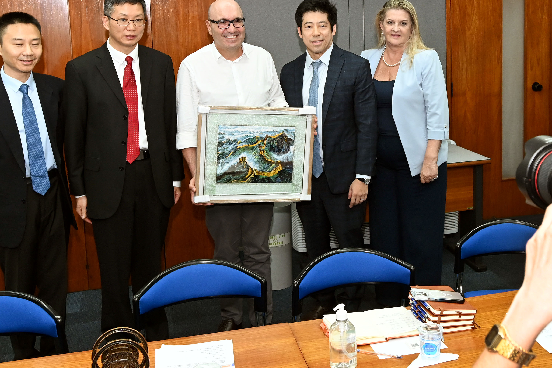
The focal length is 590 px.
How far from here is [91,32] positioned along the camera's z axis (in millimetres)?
4376

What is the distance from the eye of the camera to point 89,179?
3373 mm

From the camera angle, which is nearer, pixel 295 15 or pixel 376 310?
pixel 376 310

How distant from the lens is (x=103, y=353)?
1.89 meters

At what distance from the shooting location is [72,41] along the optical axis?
4364mm

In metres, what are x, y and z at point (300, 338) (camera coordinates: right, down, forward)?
(0.09, 0.56, 2.19)

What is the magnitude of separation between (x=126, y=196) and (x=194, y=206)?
53.1 inches

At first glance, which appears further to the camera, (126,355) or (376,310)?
(376,310)

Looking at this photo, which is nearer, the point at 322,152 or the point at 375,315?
the point at 375,315

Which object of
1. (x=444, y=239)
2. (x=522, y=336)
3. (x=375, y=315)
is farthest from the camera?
(x=444, y=239)

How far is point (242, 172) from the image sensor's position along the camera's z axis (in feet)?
11.2

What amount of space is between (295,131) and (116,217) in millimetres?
1126

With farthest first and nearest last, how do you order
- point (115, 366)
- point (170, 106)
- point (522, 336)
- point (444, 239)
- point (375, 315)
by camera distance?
point (444, 239) > point (170, 106) > point (375, 315) > point (115, 366) > point (522, 336)

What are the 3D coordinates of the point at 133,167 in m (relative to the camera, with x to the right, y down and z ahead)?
(-0.80, -0.09, 3.40)

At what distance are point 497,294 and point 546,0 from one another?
4.04m

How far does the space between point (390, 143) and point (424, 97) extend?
35 centimetres

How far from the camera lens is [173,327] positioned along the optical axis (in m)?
4.03

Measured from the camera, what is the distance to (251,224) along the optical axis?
145 inches

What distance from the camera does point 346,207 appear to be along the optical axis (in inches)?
145

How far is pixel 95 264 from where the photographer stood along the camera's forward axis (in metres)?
4.69

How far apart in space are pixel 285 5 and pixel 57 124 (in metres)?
2.12

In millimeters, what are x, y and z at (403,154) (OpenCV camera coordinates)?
(793, -186, 3655)

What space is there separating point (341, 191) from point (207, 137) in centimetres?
89
